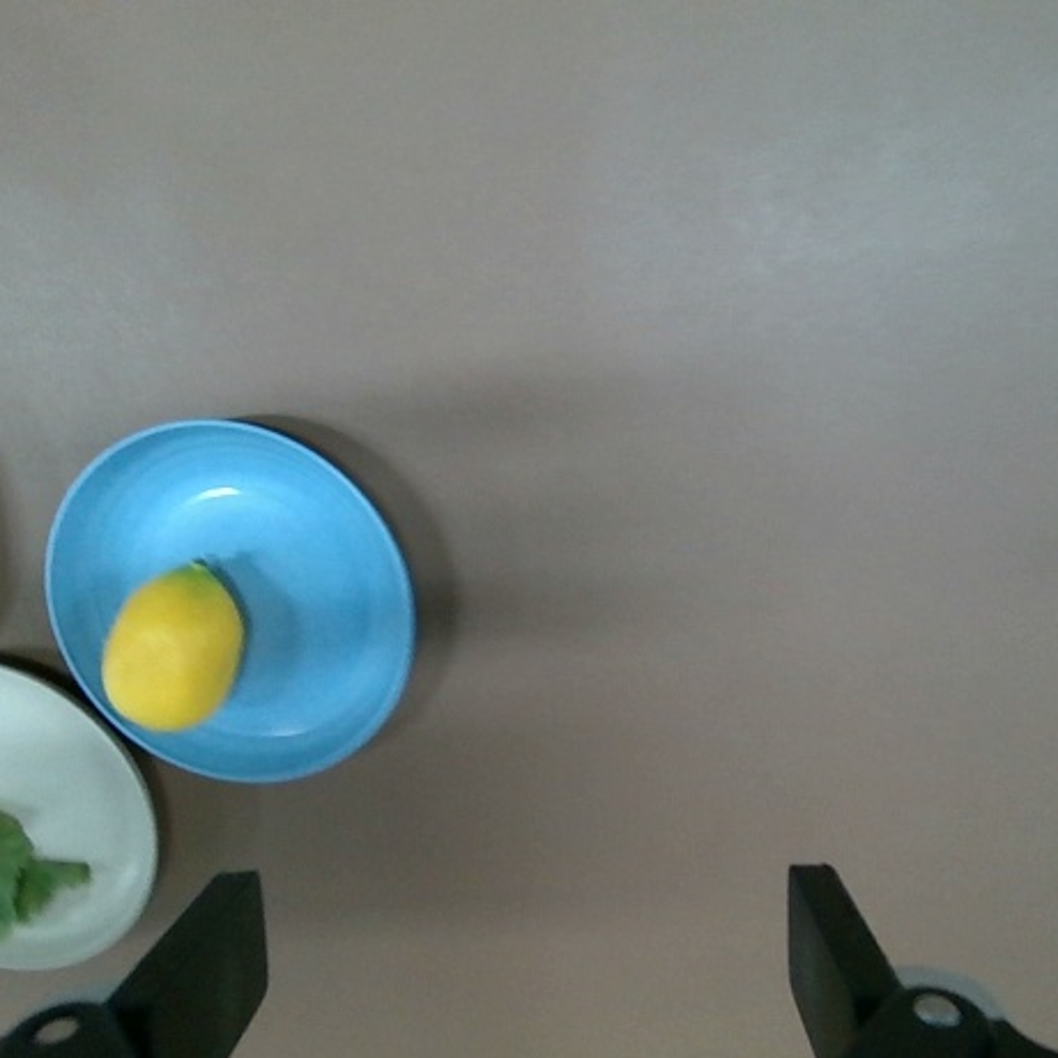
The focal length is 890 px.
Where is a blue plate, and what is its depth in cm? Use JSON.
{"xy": [231, 495], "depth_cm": 46.4}
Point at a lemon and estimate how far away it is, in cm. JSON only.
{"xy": [175, 642], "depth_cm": 43.0}
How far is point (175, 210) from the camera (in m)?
0.439
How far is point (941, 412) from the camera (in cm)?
42.9
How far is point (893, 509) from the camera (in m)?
0.443
